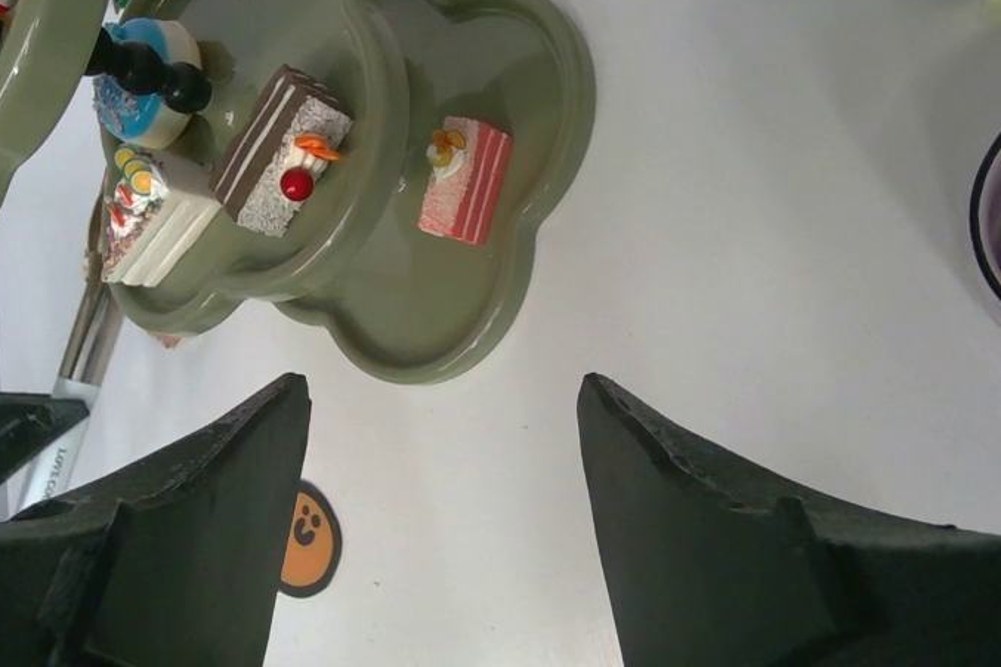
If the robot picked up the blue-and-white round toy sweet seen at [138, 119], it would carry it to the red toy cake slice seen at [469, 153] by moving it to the right in the frame.
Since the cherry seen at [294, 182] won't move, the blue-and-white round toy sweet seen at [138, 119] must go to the right in the image to meet it.
